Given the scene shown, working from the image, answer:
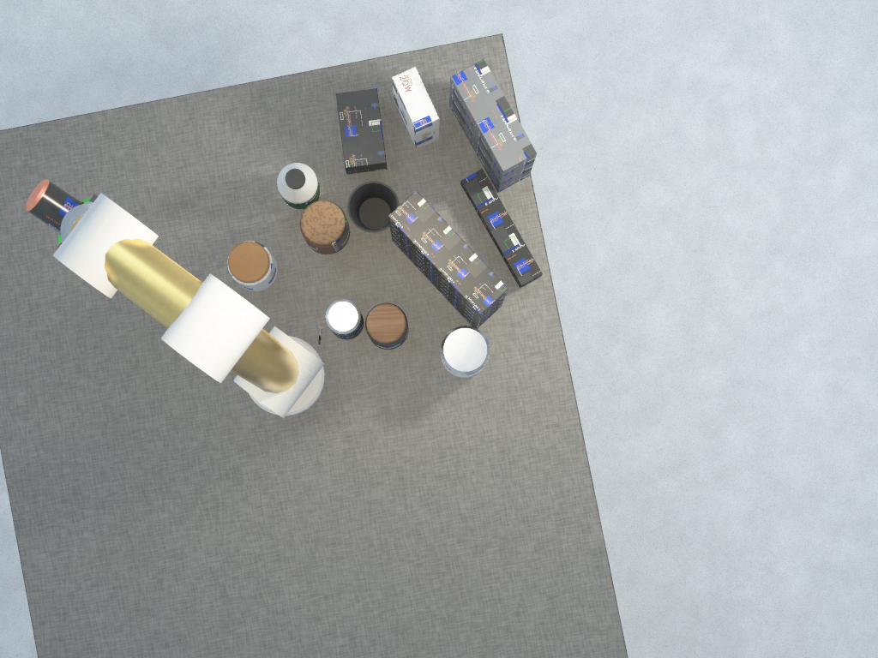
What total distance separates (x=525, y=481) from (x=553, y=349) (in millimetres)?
210

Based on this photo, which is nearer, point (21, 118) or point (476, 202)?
point (476, 202)

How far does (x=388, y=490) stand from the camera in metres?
3.061

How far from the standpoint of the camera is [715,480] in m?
3.812

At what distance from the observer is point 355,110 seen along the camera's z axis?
3.036 metres

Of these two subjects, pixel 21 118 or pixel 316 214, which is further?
pixel 21 118

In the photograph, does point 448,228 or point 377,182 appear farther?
point 377,182

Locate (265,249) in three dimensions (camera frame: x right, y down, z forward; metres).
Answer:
(-0.261, -0.119, 2.960)

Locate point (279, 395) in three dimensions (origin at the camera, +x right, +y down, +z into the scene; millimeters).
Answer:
(-234, 98, 2894)

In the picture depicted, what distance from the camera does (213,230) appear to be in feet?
10.136

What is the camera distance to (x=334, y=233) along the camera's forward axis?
2963 millimetres

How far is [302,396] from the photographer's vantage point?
3.036 metres

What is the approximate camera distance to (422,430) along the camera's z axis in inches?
120.79

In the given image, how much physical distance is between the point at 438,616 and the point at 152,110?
0.913 metres

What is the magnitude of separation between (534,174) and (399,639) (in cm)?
115.4

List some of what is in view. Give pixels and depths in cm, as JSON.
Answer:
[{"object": "jar", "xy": [252, 266], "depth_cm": 295.6}]

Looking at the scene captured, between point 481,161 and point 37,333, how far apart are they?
2.448 ft

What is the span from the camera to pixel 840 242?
384.5cm
